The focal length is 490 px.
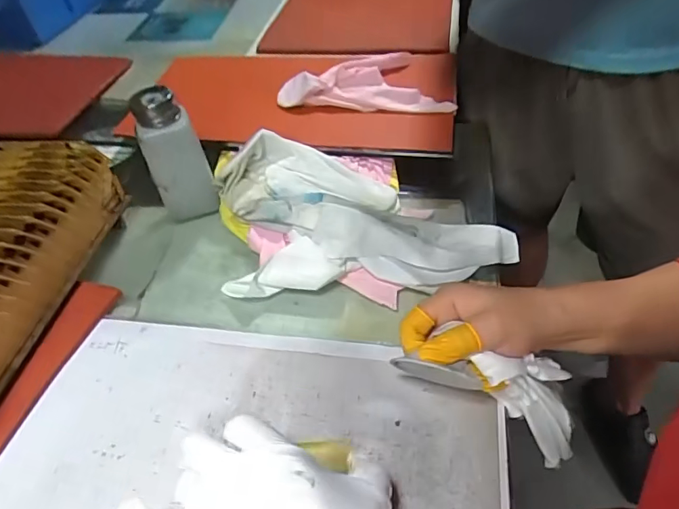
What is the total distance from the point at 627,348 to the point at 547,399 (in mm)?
78

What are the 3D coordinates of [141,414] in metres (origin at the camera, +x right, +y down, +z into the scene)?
(-0.147, 0.120, 0.374)

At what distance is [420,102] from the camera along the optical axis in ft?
1.878

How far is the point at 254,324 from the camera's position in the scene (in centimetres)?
42.4

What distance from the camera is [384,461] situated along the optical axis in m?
0.327

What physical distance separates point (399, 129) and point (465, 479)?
42.4 cm

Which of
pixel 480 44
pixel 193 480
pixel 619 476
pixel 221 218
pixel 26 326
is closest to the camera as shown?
pixel 193 480

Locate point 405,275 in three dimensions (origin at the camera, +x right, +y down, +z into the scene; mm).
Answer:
(59, 19, 432)

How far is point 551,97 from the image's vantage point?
571 millimetres

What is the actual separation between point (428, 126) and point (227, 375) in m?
0.389

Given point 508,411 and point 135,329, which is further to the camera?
point 135,329

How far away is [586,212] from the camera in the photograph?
0.806 metres

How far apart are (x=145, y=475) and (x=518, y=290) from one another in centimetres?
28.7

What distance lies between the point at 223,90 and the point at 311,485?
2.224 ft

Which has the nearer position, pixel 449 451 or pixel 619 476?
pixel 449 451

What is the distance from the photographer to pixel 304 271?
43.3 cm

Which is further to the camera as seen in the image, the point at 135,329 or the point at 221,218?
the point at 221,218

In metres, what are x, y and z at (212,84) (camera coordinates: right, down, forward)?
(-0.197, -0.265, 0.776)

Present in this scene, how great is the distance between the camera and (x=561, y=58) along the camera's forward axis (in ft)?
1.694

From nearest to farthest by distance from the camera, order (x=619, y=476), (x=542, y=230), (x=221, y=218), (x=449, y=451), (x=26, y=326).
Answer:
(x=449, y=451)
(x=26, y=326)
(x=221, y=218)
(x=542, y=230)
(x=619, y=476)

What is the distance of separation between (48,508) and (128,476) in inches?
1.97

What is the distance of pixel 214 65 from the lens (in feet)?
2.429

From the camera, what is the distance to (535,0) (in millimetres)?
564
